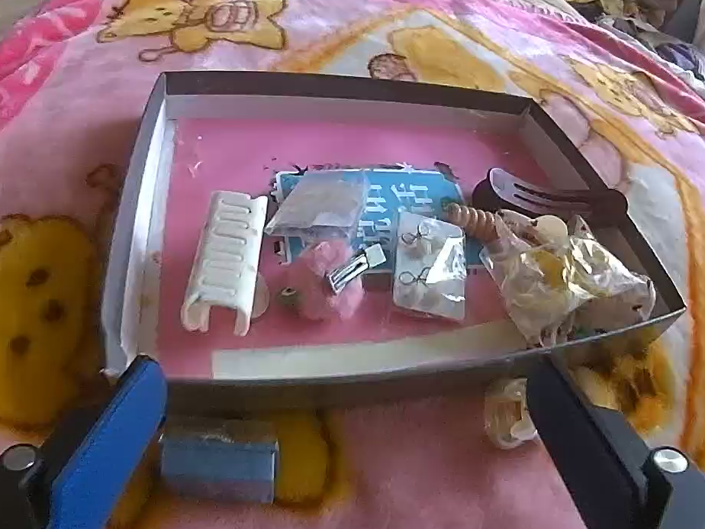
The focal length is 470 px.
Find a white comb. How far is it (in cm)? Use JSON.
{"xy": [226, 263], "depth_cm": 19.0}
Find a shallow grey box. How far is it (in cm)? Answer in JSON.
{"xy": [344, 98], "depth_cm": 33.8}
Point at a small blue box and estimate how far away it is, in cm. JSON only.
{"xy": [220, 462], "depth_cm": 15.0}
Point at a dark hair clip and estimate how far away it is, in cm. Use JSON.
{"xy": [550, 197], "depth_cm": 29.9}
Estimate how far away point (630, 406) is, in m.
0.225
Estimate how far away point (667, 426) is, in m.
0.218
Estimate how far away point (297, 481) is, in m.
0.177
